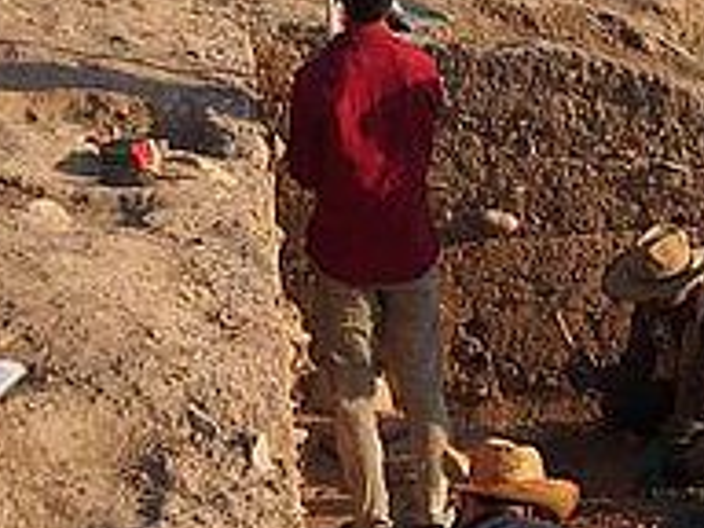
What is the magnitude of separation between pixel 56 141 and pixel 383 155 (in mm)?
1086

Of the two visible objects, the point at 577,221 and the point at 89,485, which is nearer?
the point at 89,485

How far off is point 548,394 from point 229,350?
10.5 ft

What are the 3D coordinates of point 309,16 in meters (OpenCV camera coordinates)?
(-0.15, -0.86, 7.82)

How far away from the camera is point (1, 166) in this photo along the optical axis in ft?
19.1

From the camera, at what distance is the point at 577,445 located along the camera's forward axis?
753cm

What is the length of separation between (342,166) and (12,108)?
137 cm

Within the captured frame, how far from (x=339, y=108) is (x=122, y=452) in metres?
1.60

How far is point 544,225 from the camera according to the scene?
761cm

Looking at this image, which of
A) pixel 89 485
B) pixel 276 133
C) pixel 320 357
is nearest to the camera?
pixel 89 485

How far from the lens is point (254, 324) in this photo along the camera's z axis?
4870 mm

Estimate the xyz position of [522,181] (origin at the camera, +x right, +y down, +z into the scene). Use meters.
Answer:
(0.57, -0.28, 7.59)

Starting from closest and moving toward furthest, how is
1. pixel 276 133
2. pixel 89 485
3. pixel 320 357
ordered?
pixel 89 485 < pixel 320 357 < pixel 276 133

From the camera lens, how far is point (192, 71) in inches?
277

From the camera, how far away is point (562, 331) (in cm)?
769

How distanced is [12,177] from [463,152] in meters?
2.19

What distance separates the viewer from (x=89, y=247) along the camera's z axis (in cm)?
516

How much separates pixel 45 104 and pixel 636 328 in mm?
1958

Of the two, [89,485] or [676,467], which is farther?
[676,467]

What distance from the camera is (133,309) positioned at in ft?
15.7

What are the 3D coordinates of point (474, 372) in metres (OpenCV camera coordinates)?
(0.41, 0.37, 7.76)

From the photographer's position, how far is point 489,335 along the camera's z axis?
7723 millimetres
